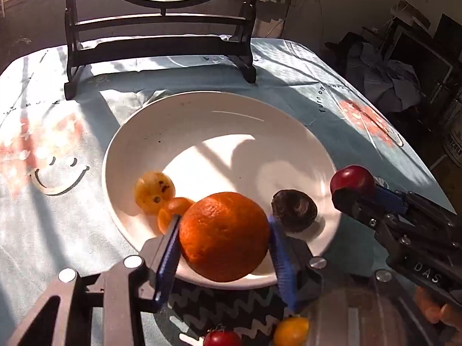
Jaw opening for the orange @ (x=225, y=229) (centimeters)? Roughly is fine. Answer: 4 centimeters
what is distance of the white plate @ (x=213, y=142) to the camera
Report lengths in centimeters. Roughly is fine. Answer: 29 centimeters
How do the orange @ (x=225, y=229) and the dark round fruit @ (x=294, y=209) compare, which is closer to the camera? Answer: the orange
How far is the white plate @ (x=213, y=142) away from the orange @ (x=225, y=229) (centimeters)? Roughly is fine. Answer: 20 centimeters
